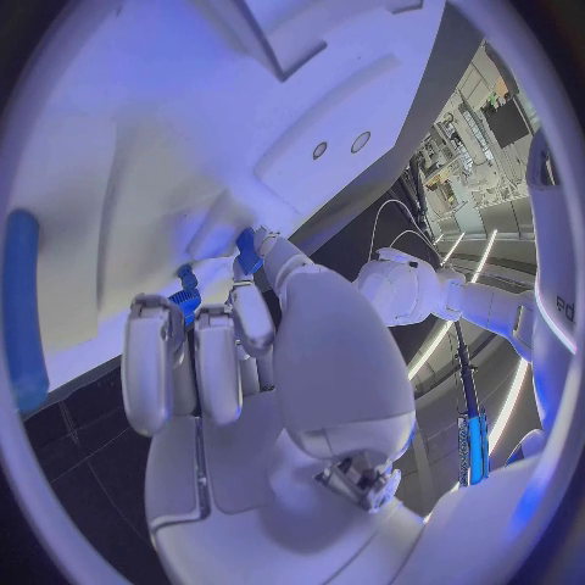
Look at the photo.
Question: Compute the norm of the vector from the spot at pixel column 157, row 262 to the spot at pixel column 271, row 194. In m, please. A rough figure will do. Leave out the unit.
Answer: 0.09

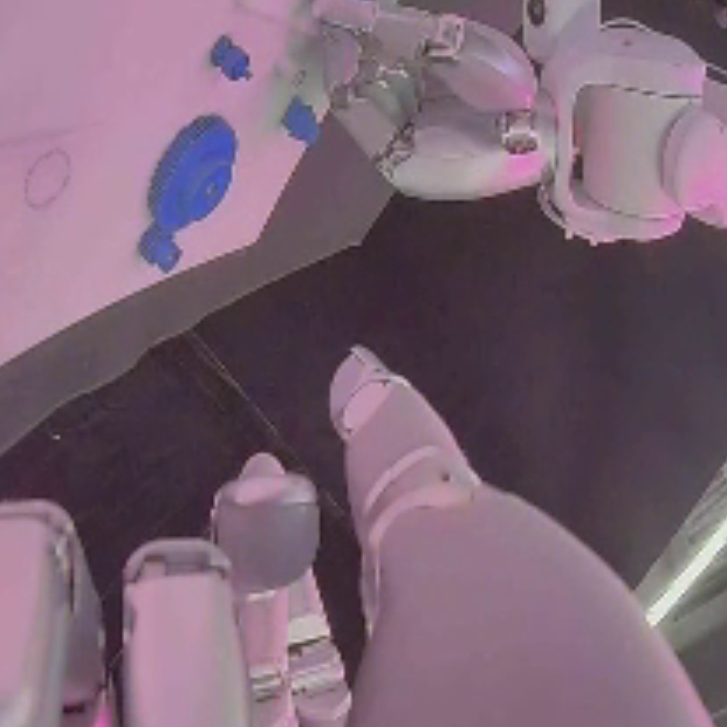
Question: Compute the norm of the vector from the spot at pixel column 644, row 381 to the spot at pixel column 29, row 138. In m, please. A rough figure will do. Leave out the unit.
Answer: 1.36

